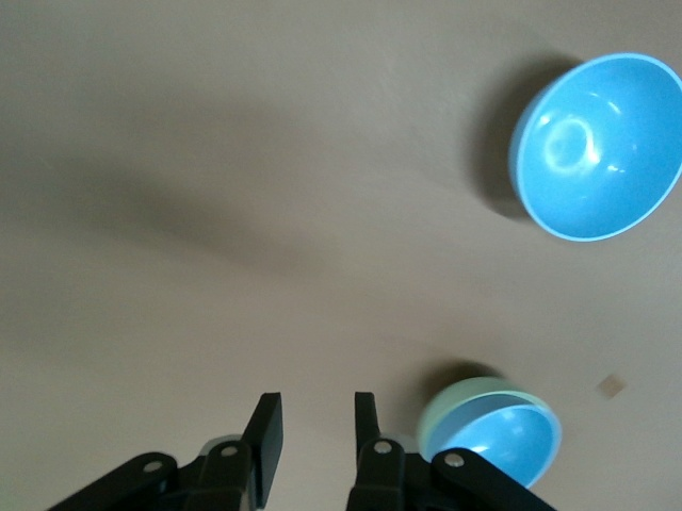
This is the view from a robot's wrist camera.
Query: Depth comparison between the point at <31, 242> and the blue bowl near <503, 442>: which is farther?
Result: the blue bowl near <503, 442>
Query: which is deeper the point at <377, 18> or the point at <129, 312>
Result: the point at <129, 312>
Query: Find the distance between the green bowl near <445, 411> and the camera. No need to be exact.
Result: 38 centimeters
Query: Would you say the point at <217, 451> is behind the point at <122, 34>, depth-wise, from the camera's view?
Result: no
Query: please estimate depth for the point at <153, 317>
No need to be exact.
Result: 37 centimeters
Query: How far does the camera sit from the point at <288, 84>? No need to be exact.
Result: 31 centimeters
Query: Distance of the blue bowl near <503, 442> relative to the green bowl near <445, 411>? No need to be exact.
Result: 9 centimeters
